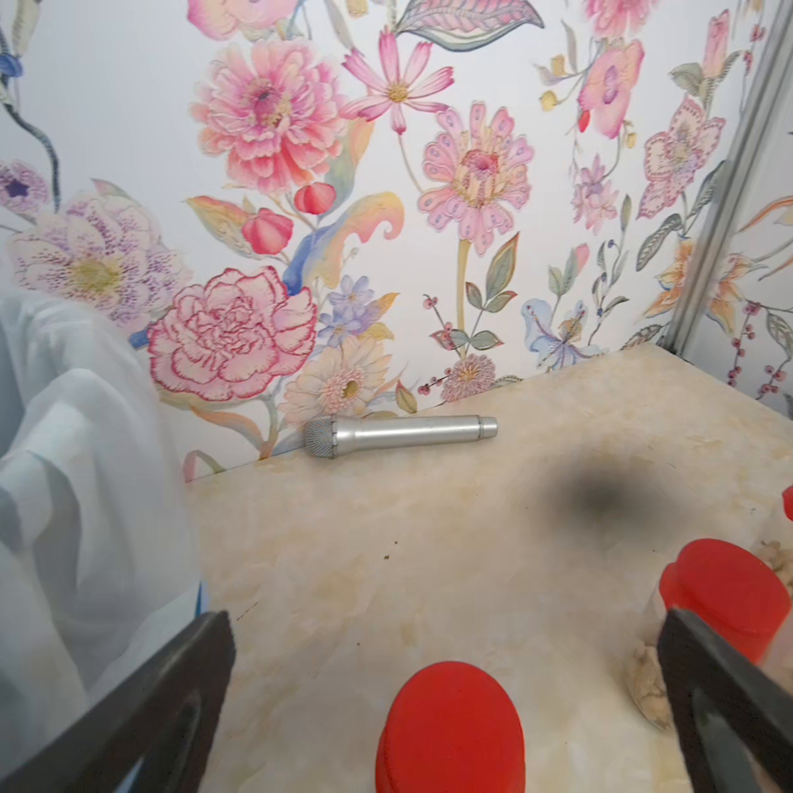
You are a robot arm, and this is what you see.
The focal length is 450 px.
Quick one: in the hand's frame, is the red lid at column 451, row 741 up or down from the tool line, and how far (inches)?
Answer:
Go 5.5 inches down.
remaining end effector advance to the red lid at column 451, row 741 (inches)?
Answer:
Roughly 2.0 inches ahead of the tips.
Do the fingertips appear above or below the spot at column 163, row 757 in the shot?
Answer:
In the shot, the fingertips are above the spot at column 163, row 757.
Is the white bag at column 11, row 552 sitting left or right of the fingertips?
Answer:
I'm going with left.
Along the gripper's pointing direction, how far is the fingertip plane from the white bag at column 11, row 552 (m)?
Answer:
Still 0.026 metres.
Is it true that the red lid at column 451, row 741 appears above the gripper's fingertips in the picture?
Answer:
No.
